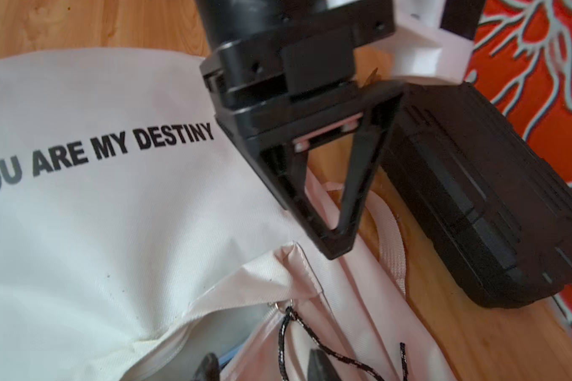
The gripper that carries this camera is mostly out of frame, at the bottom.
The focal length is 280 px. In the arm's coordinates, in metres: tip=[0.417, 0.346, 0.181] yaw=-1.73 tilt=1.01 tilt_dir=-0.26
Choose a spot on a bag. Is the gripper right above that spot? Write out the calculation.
Bag: pixel (88, 248)
Going straight down, the gripper lands at: (240, 373)
Offset right in the image ≈ -0.091 m
Offset up in the image ≈ 0.059 m
Image right, in the arm's axes = (cos(yaw), sin(yaw)) = (cos(-1.73), sin(-1.73)) = (-0.159, -0.987)
Image up, in the arm's axes = (-sin(yaw), cos(yaw)) = (0.987, -0.159)
Move = offset right × image right + offset up × image up = -0.091 × (-0.159, -0.987) + 0.059 × (0.987, -0.159) = (0.073, 0.080) m
Goal = tip + move = (0.417, 0.346) + (0.073, 0.080) = (0.490, 0.426) m
Length of the move = √(0.073² + 0.080²) = 0.108 m
Lined up (within 0.02 m)? 0.108 ≥ 0.02, so no
